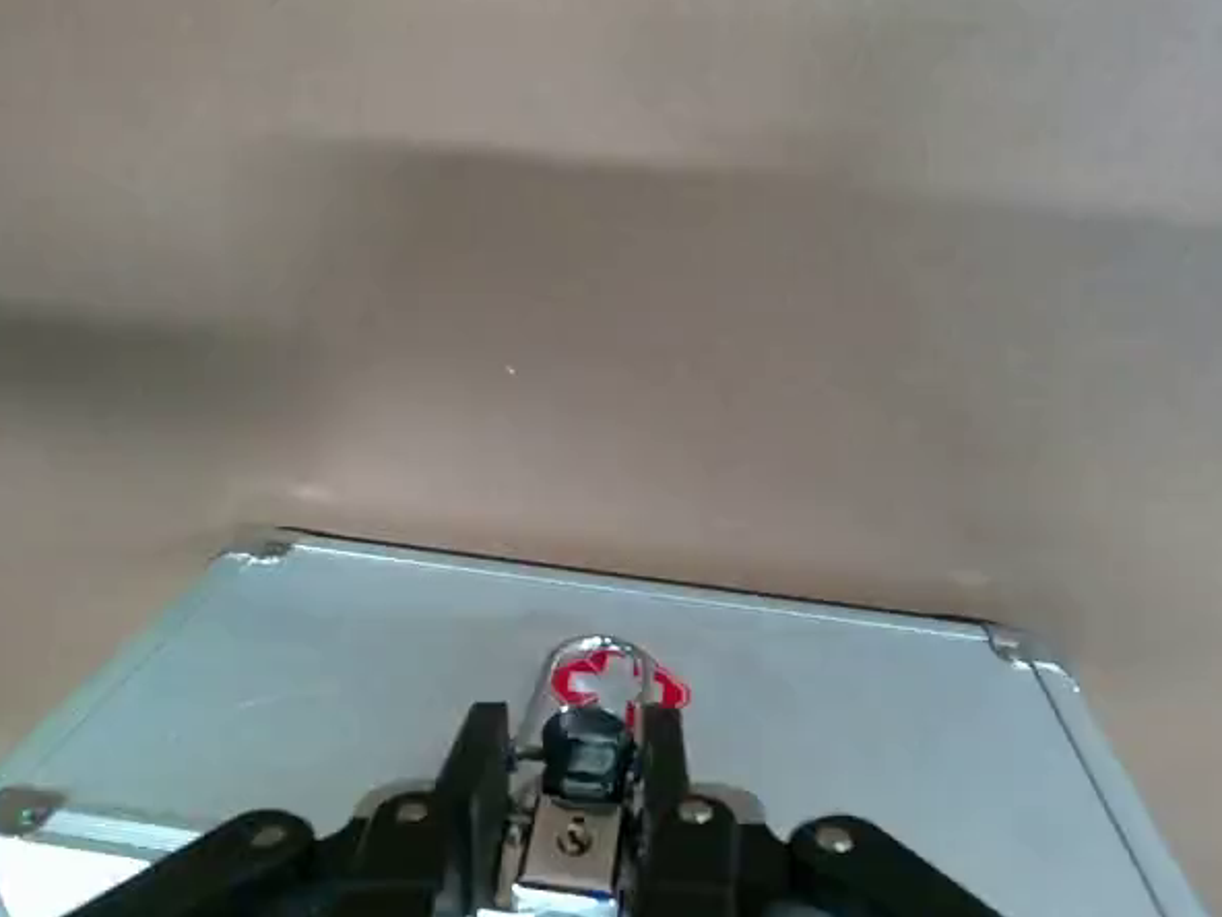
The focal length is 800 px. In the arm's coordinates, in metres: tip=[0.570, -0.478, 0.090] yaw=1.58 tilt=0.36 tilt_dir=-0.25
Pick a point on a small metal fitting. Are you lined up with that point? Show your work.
Small metal fitting: pixel (576, 847)
Spot straight below the gripper: (578, 748)
Offset right in the image ≈ 0.003 m
Offset up in the image ≈ 0.001 m
Image right, in the arm's axes = (cos(yaw), sin(yaw)) = (cos(1.58), sin(1.58)) = (-0.009, 1.000)
Image up, in the arm's axes = (-sin(yaw), cos(yaw)) = (-1.000, -0.009)
Move = offset right × image right + offset up × image up = 0.003 × (-0.009, 1.000) + 0.001 × (-1.000, -0.009) = (-0.001, 0.003) m
New position = tip + move = (0.570, -0.478) + (-0.001, 0.003) = (0.569, -0.475) m
Length of the move = √((-0.001)² + 0.003²) = 0.003 m
Lined up (within 0.02 m)? 0.003 < 0.02, so yes
